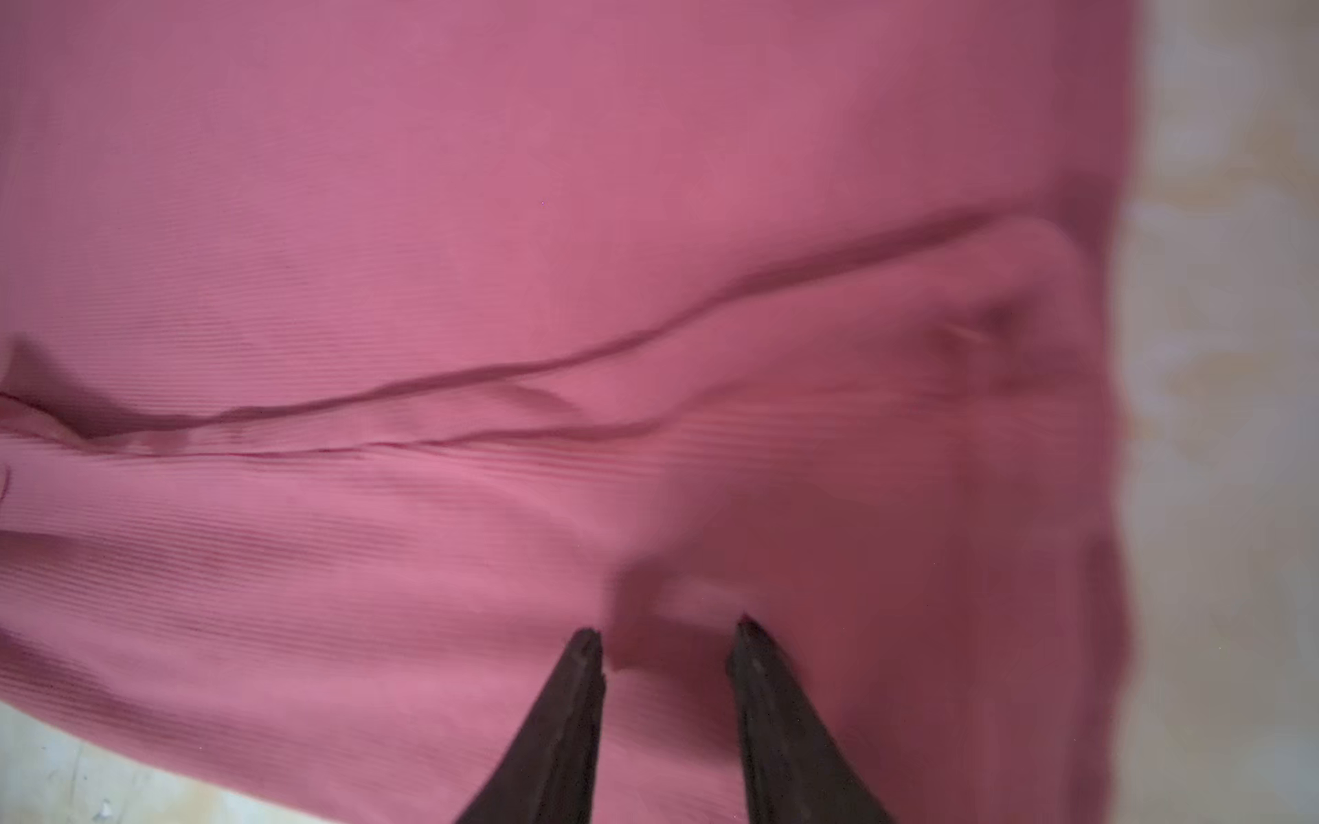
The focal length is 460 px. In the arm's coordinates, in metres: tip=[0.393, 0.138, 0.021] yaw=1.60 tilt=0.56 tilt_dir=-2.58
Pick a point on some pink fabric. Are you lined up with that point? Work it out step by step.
Pink fabric: pixel (515, 321)
Spot straight below the gripper: (671, 649)
Gap right in the image: about -0.033 m
Gap up in the image: about 0.068 m
Image right, in the arm's axes = (cos(yaw), sin(yaw)) = (cos(1.60), sin(1.60)) = (-0.029, 1.000)
Image up, in the arm's axes = (-sin(yaw), cos(yaw)) = (-1.000, -0.029)
Move = gap right * image right + gap up * image up = -0.033 * (-0.029, 1.000) + 0.068 * (-1.000, -0.029) = (-0.067, -0.035) m
Target = tip + move = (0.393, 0.138) + (-0.067, -0.035) = (0.326, 0.103) m
Length of the move = sqrt((-0.067)^2 + (-0.035)^2) = 0.076 m
Lined up (within 0.02 m)? 0.076 >= 0.02, so no
